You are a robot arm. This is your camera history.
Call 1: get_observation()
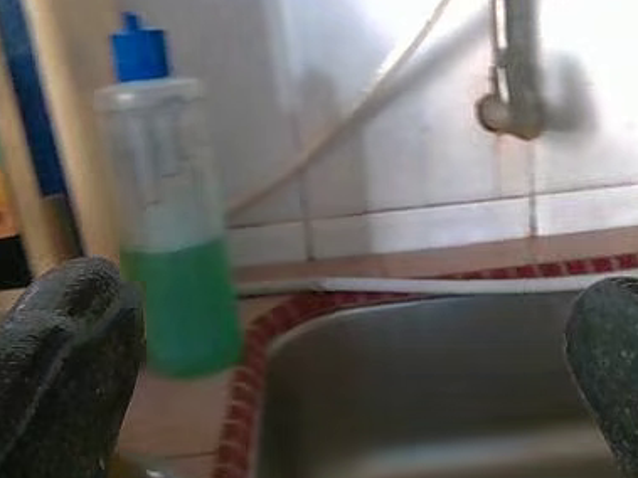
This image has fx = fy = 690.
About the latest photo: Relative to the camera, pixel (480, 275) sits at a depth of 503 mm.
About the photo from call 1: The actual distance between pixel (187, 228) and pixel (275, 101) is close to 196 mm.
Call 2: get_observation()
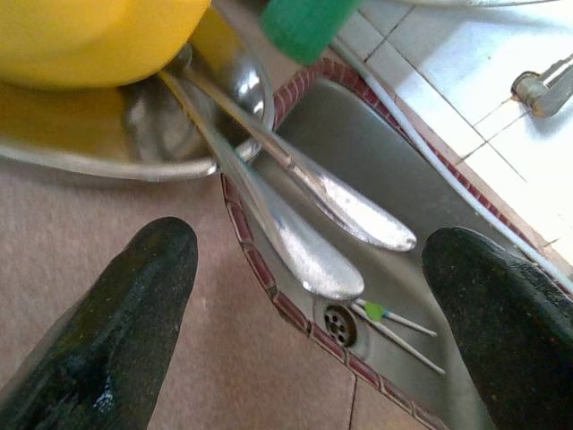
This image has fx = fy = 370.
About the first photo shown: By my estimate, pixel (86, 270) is 91 mm from the camera.
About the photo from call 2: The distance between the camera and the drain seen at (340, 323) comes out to 395 mm.
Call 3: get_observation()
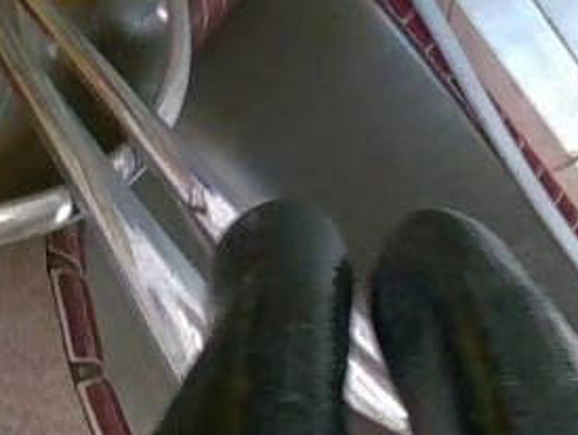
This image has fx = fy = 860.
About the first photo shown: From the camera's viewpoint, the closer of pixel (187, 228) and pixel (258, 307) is pixel (187, 228).
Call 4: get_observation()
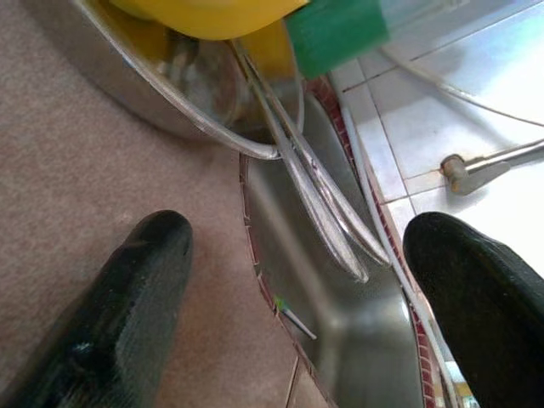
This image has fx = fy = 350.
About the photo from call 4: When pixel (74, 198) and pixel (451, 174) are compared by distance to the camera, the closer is pixel (74, 198).
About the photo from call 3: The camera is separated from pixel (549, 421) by 64 mm.
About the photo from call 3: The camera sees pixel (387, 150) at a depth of 444 mm.
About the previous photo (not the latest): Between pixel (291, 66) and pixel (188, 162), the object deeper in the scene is pixel (291, 66).
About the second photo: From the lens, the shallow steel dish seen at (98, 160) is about 96 mm away.
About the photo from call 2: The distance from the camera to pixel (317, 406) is 124 mm.
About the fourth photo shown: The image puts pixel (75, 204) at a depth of 85 mm.
